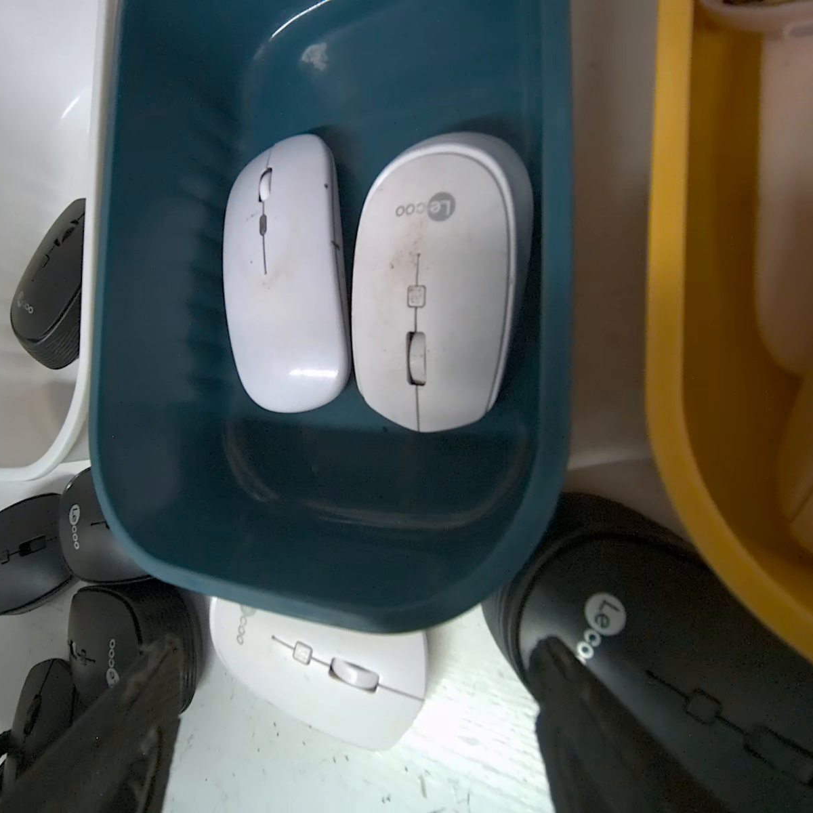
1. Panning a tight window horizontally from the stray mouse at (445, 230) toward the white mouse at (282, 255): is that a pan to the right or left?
Left.
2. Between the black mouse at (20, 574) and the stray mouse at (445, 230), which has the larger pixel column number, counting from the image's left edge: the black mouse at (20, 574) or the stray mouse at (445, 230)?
The stray mouse.
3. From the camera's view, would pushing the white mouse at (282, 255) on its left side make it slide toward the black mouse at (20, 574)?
No.
